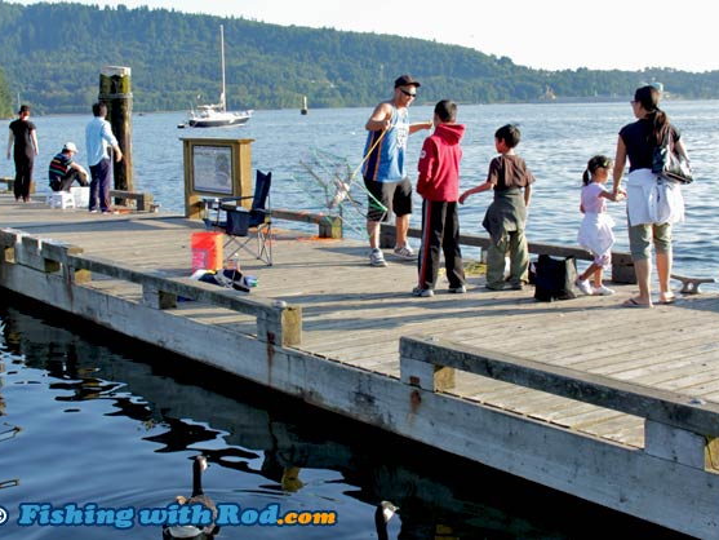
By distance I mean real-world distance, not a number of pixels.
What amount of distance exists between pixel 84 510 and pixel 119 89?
1404 cm

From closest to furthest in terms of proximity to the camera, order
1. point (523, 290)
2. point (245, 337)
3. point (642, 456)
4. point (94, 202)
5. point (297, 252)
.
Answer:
1. point (642, 456)
2. point (245, 337)
3. point (523, 290)
4. point (297, 252)
5. point (94, 202)

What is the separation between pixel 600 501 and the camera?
21.5 feet

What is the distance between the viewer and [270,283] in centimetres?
1153

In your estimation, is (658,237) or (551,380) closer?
(551,380)

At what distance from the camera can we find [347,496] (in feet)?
25.0

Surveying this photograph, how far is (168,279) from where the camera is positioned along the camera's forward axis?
10.1 metres

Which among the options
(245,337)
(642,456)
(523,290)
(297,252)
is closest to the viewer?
(642,456)

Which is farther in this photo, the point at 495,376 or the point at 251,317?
the point at 251,317

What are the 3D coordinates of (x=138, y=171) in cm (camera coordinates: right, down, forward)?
(-1121, -502, 5717)

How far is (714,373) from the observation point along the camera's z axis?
25.2 feet

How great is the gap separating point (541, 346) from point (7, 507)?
3.99m

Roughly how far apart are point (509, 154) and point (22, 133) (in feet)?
38.5

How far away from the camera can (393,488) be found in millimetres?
7713

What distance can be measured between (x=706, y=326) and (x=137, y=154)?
232 feet

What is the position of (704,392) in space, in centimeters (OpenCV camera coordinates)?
(224, 79, 727)

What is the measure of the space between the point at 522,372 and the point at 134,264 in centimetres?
721

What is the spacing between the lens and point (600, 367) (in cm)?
788

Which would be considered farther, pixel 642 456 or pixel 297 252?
pixel 297 252

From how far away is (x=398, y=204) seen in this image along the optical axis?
40.5ft

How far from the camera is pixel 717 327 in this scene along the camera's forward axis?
9059 millimetres

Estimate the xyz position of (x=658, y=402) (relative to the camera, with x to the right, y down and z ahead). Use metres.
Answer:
(1.61, 0.71, 6.02)

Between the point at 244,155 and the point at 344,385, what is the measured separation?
7.79 meters
